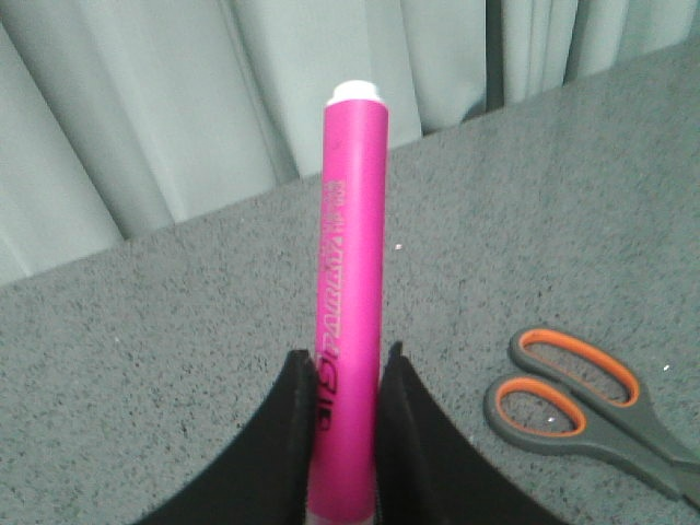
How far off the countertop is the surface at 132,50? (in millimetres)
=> 139 mm
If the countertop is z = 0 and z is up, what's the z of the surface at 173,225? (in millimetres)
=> 0 mm
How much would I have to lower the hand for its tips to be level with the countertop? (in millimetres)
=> 161 mm
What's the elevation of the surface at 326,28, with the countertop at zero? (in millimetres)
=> 119 mm
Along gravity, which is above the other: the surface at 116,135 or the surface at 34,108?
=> the surface at 34,108
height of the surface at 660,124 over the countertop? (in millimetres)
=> 0 mm
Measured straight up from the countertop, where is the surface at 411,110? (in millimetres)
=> 24 mm
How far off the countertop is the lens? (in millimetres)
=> 261 mm
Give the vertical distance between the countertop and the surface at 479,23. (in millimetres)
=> 74 mm
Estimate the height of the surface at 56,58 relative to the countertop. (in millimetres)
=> 135 mm
